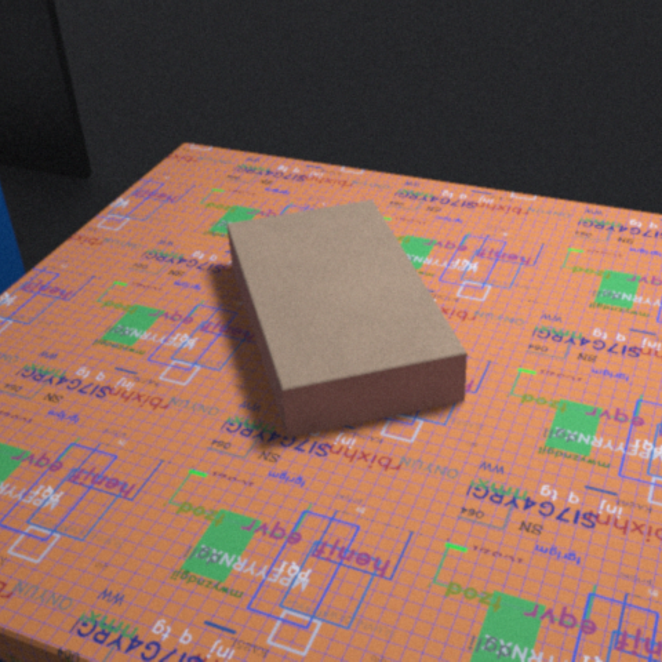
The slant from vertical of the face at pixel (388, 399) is 0°.
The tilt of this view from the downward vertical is 53°.
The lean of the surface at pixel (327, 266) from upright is 90°.
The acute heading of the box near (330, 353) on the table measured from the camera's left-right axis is 76°.
